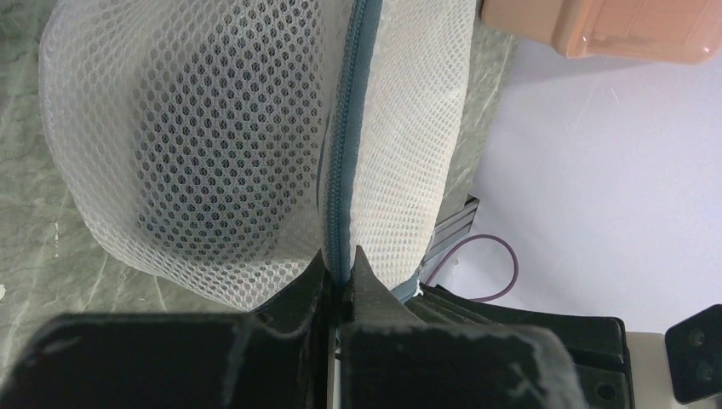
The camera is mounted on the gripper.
Prompt: Find which of the spot at pixel (71, 362) and the spot at pixel (203, 162) lies farther from the camera.
Response: I think the spot at pixel (203, 162).

Prompt: is the spot at pixel (125, 178) further away than 72 mm from cam
Write 1 for yes and 0 for no.
Response: 1

Prompt: How far apart are the spot at pixel (163, 82) and the spot at pixel (125, 178) in real space, point to point?
Response: About 40 mm apart.

Prompt: Say the depth of the spot at pixel (286, 180).
Response: That's 144 mm.

